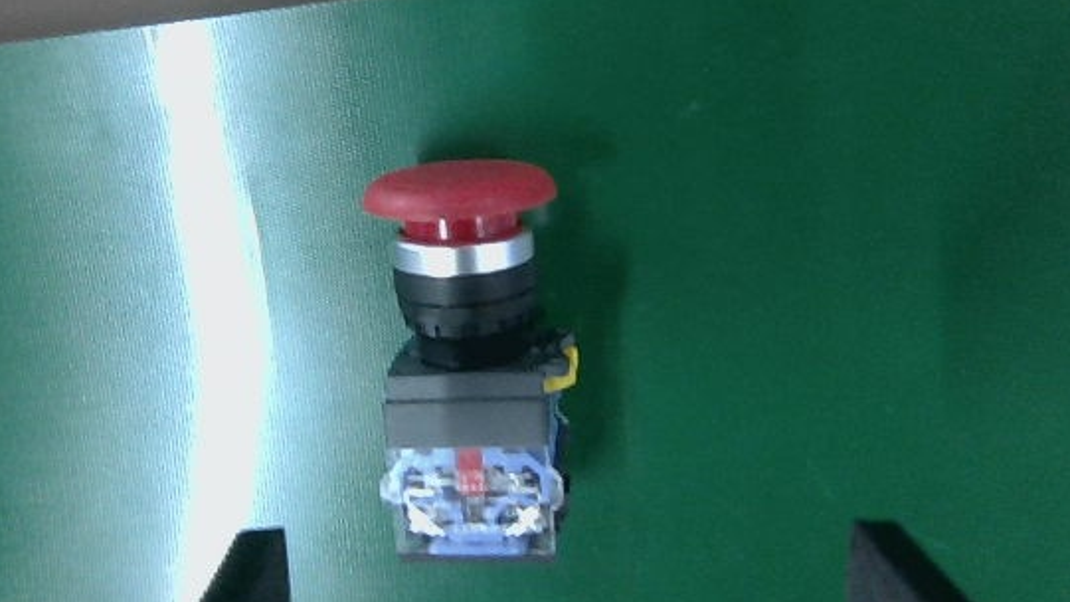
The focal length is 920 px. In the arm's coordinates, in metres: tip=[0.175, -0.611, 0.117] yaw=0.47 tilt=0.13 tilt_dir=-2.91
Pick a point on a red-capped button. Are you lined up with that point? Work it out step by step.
Red-capped button: at (447, 202)
Going straight down, the gripper lands at: (568, 499)
Offset right in the picture: about -0.022 m
Offset up in the picture: about 0.058 m
Picture right, in the arm's axes = (cos(yaw), sin(yaw)) = (cos(0.47), sin(0.47)) = (0.892, 0.453)
Picture up, in the arm's axes = (-sin(yaw), cos(yaw)) = (-0.453, 0.892)
Move = offset right * picture right + offset up * picture up = -0.022 * (0.892, 0.453) + 0.058 * (-0.453, 0.892) = (-0.046, 0.042) m
Goal = tip + move = (0.175, -0.611) + (-0.046, 0.042) = (0.129, -0.569) m
Length of the move = sqrt((-0.046)^2 + 0.042^2) = 0.062 m
Lined up (within 0.02 m)? 0.062 >= 0.02, so no
